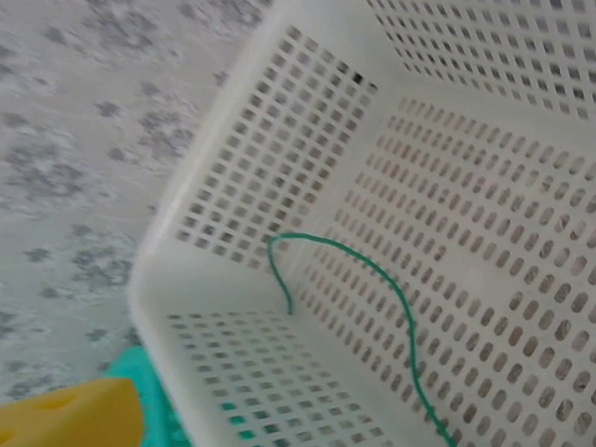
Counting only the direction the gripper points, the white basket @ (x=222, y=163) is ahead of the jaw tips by 0.244 m.
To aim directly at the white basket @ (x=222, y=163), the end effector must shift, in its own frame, down.
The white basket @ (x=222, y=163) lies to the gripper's left.
